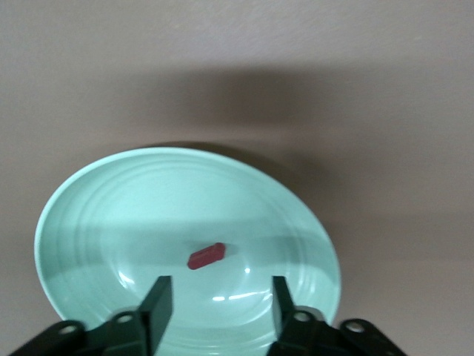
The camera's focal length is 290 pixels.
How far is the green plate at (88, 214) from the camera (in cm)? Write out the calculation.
True size: about 18.4 cm
Opposite edges: (34, 251), (335, 251)
Apparent size = 335 - 34 = 301 px
Depth = focal length * true size / apparent size = 290 * 18.4 / 301 = 17.7 cm
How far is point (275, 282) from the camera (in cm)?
14.7
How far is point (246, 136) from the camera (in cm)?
16.7
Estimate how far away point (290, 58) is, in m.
0.149
